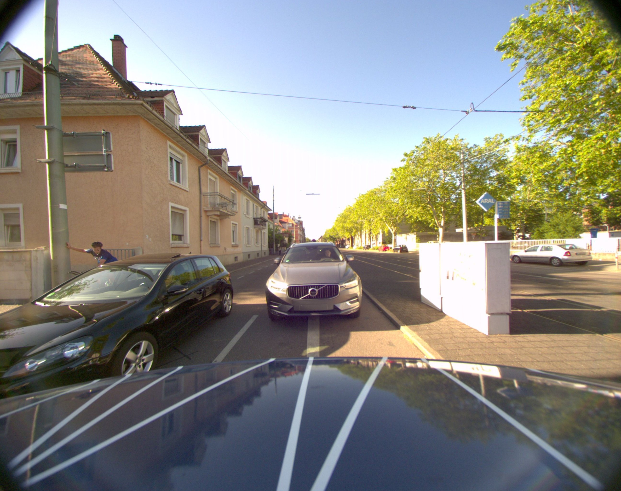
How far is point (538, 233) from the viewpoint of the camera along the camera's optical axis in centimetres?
2481

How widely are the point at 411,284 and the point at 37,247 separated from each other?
610 inches

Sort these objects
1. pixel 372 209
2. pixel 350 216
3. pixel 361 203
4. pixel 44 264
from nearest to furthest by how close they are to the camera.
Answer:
pixel 44 264, pixel 372 209, pixel 361 203, pixel 350 216

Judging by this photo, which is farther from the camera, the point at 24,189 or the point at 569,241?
the point at 569,241

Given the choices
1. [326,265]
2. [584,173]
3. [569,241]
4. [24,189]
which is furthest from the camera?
[569,241]

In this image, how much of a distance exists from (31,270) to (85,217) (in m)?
4.48

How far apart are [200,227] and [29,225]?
6.75 meters

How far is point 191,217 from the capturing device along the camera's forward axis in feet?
42.7

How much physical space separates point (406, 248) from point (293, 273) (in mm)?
38541

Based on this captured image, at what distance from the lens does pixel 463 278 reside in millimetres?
3677

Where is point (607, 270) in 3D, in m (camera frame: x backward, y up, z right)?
(-11.75, -1.22, 15.95)

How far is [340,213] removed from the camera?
262 feet

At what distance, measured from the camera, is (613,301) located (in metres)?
5.39

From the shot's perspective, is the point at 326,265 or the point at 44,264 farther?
the point at 44,264

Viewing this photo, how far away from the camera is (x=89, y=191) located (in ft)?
30.1

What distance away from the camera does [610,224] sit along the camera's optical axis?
42.4 m

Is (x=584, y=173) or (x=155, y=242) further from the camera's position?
(x=584, y=173)

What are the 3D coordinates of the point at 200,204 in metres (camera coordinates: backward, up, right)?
(-13.83, 2.72, -7.06)

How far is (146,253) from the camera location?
9.47 metres

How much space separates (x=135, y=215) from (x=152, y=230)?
0.93 metres

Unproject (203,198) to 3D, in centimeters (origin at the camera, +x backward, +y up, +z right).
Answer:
(-1443, 326, -719)

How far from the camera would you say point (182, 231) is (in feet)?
40.8

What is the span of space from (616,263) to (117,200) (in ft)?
79.6
